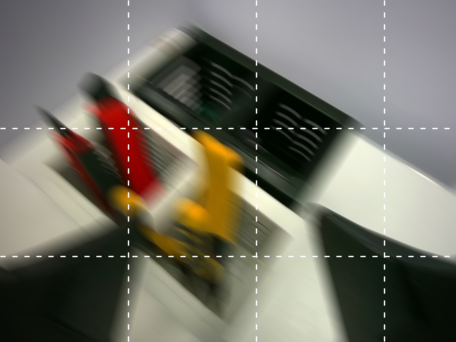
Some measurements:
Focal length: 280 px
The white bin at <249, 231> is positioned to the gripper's right.
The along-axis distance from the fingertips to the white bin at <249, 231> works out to 5 centimeters.
